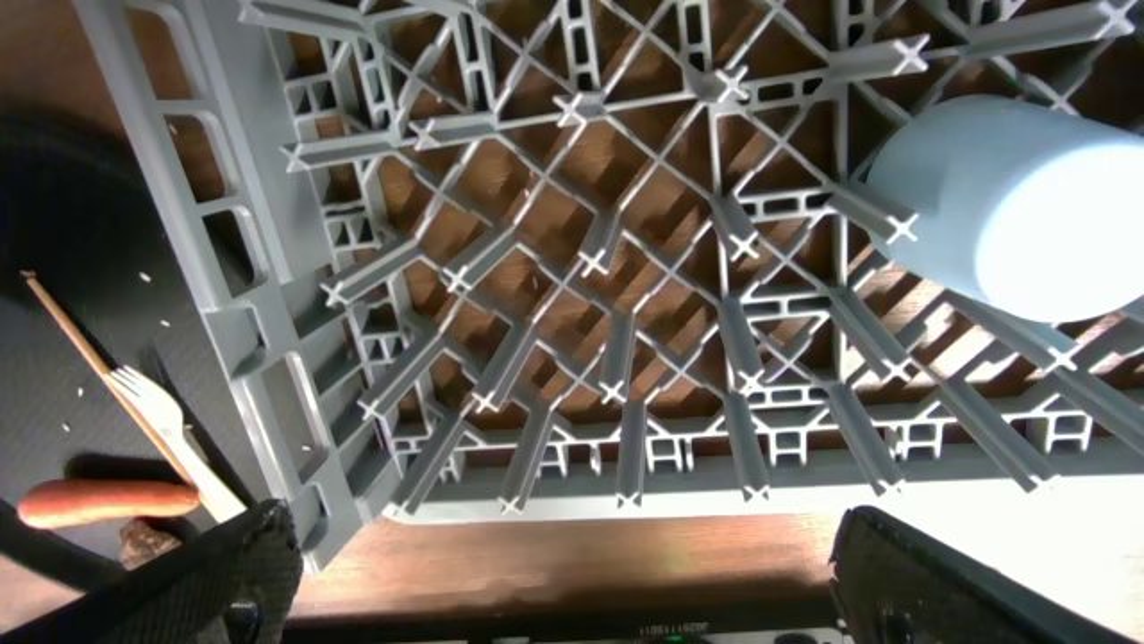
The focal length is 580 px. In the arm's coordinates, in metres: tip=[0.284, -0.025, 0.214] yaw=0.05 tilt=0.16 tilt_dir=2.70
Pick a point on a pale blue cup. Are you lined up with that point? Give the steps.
Pale blue cup: pixel (1010, 197)
Spot straight below the gripper: (629, 243)
Offset right in the picture ≈ 0.118 m
Offset up in the picture ≈ 0.041 m
Picture right, in the arm's axes = (cos(yaw), sin(yaw)) = (cos(0.05), sin(0.05)) = (0.999, 0.050)
Picture up, in the arm's axes = (-sin(yaw), cos(yaw)) = (-0.050, 0.999)
Move = offset right × picture right + offset up × picture up = 0.118 × (0.999, 0.050) + 0.041 × (-0.050, 0.999) = (0.116, 0.047) m
Target = tip + move = (0.284, -0.025) + (0.116, 0.047) = (0.400, 0.022) m
Length of the move = √(0.116² + 0.047²) = 0.125 m
Lined up (within 0.02 m)? 0.125 ≥ 0.02, so no
